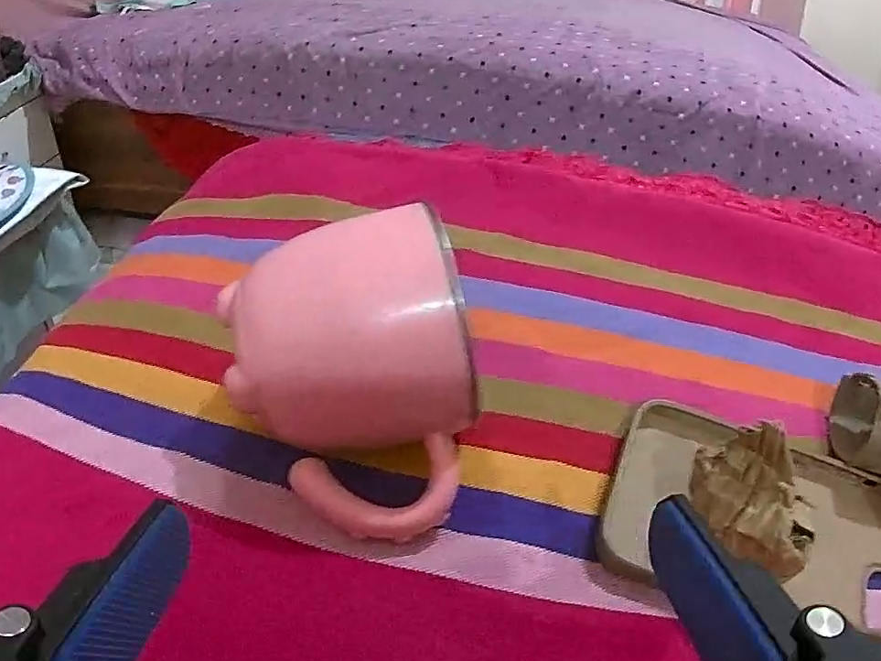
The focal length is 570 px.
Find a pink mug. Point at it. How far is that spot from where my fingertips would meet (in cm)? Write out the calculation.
Where the fingertips would meet: at (414, 494), depth: about 13.1 cm
Pink mug: at (352, 348), depth: about 15.6 cm
Forward = object depth - fingertip depth = 15.6 - 13.1 = 2.5 cm
Right of the fingertips: about -1.7 cm
Down from the fingertips: about -3.4 cm
Total distance = sqrt(forward^2 + right^2 + down^2) = sqrt(2.5^2 + (-1.7)^2 + (-3.4)^2) = 4.5 cm
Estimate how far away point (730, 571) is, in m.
0.08
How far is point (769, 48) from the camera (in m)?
1.11
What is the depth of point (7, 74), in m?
0.90
